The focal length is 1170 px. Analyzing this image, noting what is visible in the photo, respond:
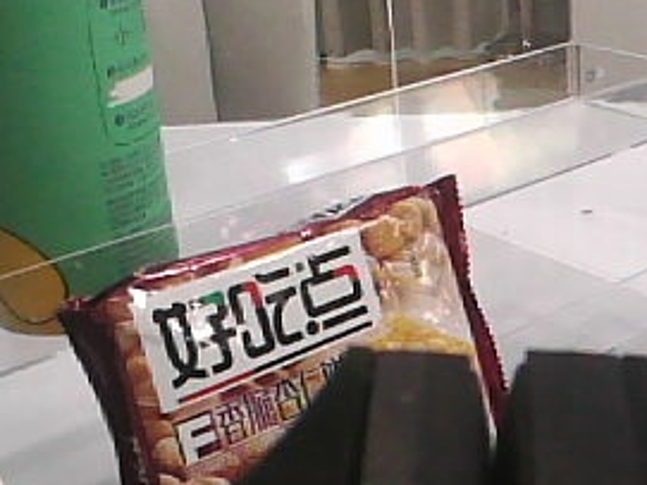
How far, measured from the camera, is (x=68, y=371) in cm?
59.9

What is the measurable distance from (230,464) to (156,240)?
7.7 cm

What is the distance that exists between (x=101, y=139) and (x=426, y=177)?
0.421 ft

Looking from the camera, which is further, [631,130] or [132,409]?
[631,130]

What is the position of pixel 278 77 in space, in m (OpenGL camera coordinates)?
(-0.060, 0.221, -1.581)

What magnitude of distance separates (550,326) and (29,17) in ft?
1.031

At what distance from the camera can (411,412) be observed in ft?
0.333

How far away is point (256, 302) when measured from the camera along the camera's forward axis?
374mm

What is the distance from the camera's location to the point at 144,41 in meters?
0.387

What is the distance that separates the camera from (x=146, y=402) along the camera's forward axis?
0.359m

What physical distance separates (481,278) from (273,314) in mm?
284

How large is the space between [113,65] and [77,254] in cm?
6.0

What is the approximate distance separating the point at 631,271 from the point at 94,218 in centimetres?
34.1

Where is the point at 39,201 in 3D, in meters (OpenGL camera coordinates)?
(-0.087, 0.013, -0.381)

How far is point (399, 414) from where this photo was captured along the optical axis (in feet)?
0.331

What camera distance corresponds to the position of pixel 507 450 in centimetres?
9.6

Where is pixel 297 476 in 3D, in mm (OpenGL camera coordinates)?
(-2, -18, -91)

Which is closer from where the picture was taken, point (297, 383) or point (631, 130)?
point (297, 383)

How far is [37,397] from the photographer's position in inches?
22.81

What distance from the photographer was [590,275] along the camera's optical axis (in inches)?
24.72
